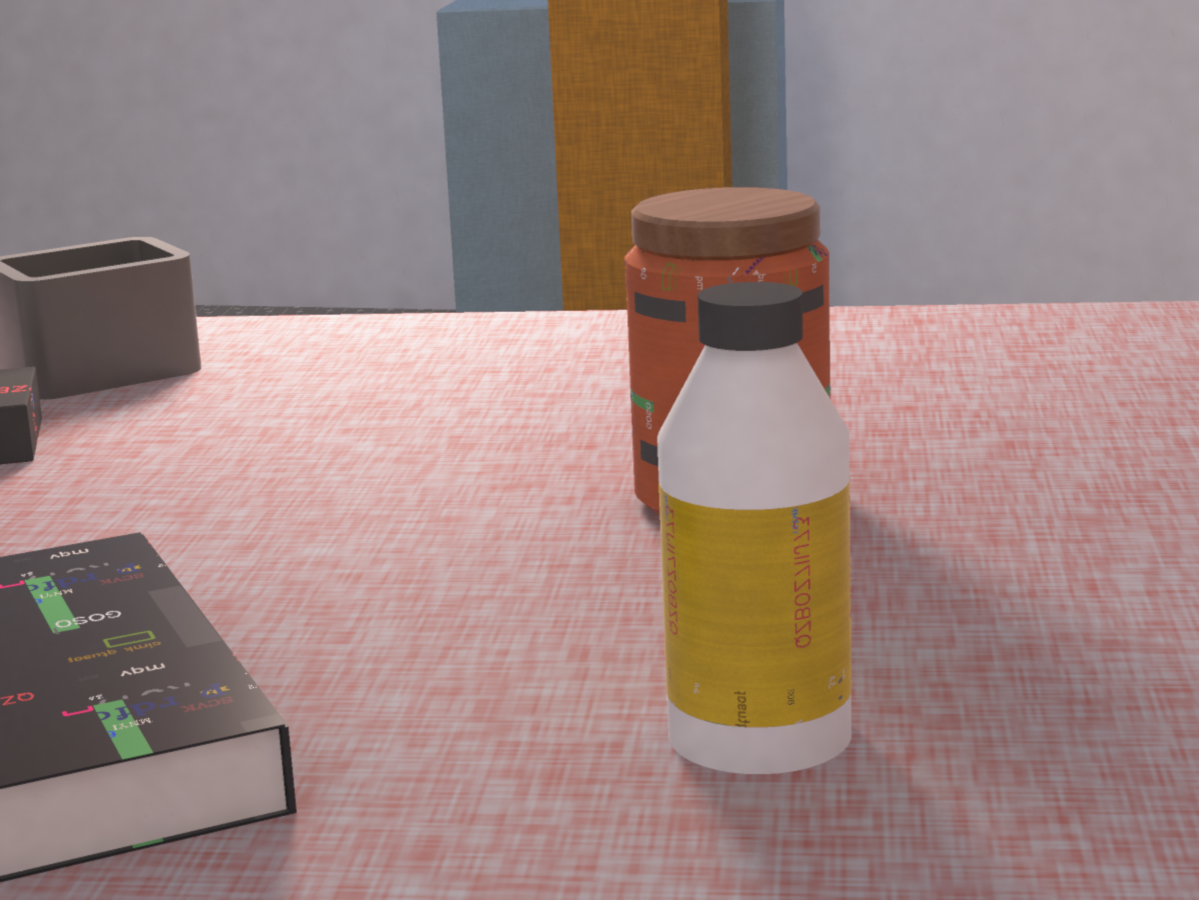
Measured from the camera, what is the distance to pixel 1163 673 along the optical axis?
0.670 meters

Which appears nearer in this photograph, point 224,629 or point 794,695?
point 794,695

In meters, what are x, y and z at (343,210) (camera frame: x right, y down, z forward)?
(-0.536, -0.500, 4.371)

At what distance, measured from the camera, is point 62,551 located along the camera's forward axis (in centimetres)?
74.2

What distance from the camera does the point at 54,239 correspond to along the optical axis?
456.1 centimetres

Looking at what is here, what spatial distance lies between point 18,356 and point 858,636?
0.524 metres

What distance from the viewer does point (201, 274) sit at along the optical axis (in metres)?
4.497

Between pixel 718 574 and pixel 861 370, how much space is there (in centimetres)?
45.0

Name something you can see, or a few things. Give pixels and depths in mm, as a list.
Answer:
- bin (99, 315): 1048 mm

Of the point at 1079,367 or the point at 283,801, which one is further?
the point at 1079,367

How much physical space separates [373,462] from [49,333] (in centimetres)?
21.7

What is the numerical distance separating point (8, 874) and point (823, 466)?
0.253m

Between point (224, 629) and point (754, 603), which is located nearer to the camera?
point (754, 603)

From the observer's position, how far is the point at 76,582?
0.712 metres

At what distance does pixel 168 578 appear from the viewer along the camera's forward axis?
71.1 centimetres

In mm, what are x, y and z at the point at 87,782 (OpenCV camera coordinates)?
(-141, 92, 576)

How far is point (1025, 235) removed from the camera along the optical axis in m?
4.032

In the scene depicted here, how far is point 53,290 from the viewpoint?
1032 millimetres
